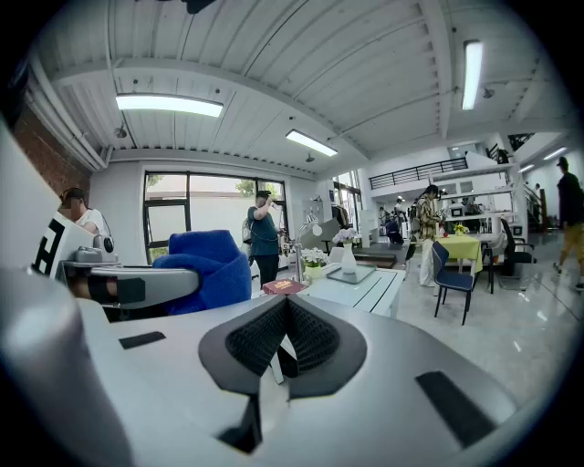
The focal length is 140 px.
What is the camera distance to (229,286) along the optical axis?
136 millimetres

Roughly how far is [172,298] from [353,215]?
6.540 m

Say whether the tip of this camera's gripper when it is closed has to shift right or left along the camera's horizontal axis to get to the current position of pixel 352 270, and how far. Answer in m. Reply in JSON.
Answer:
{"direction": "right", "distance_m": 0.427}

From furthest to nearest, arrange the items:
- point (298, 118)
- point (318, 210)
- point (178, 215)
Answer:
point (318, 210) > point (178, 215) > point (298, 118)

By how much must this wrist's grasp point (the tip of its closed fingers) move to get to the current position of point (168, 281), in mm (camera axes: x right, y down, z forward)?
(-102, -7, -13)

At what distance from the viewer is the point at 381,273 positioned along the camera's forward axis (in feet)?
2.628

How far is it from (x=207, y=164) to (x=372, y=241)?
516.5 centimetres

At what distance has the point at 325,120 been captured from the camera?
1.927m

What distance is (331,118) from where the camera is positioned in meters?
1.908

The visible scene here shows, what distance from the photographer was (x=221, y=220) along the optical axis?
119.32 inches

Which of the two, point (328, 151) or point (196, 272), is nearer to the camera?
point (196, 272)

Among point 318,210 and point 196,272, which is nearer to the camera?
point 196,272

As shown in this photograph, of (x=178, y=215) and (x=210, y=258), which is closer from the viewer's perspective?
(x=210, y=258)

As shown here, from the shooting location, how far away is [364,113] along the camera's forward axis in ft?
5.691

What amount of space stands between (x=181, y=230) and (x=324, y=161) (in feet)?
13.118

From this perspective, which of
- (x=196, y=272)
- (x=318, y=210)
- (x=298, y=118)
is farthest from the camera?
(x=318, y=210)

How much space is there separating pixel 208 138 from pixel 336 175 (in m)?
3.588

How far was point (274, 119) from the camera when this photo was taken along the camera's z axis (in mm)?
1862

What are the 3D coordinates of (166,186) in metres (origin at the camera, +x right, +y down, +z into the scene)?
(-2.638, -0.914, 2.259)

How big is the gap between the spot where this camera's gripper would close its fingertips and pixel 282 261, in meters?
3.623

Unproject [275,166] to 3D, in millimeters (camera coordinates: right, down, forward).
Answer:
(-434, -1715, 3530)

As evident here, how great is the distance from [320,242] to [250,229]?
7.139ft

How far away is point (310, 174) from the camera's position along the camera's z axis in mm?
4390

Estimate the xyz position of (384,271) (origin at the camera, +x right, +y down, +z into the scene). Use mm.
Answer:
(640, 286, 818)

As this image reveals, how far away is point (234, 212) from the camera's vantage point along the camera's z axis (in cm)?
325.2

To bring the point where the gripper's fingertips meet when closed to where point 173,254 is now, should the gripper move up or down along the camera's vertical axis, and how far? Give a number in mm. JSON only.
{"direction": "up", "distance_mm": 26}

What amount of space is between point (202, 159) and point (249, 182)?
1.351m
